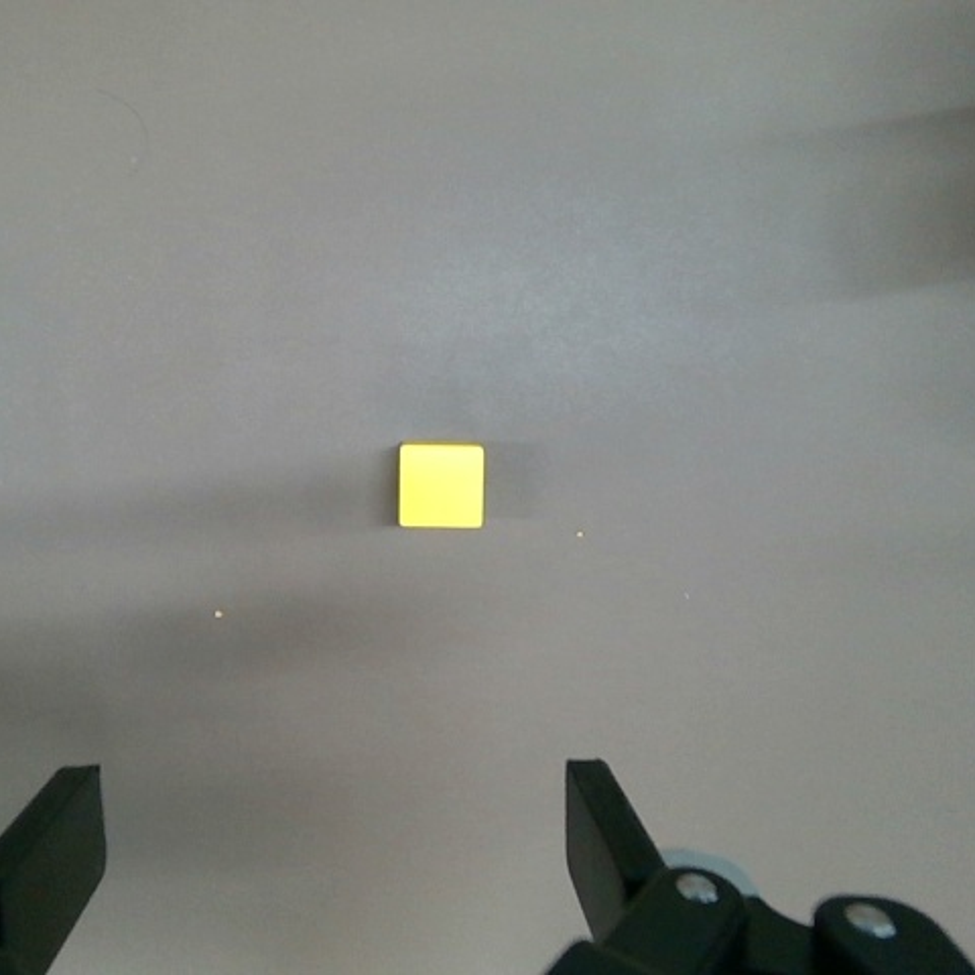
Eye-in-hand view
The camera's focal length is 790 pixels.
Prompt: What width must the gripper clear to close on the block at (441, 486) (centimetres)? Digits only.
Response: 5.6

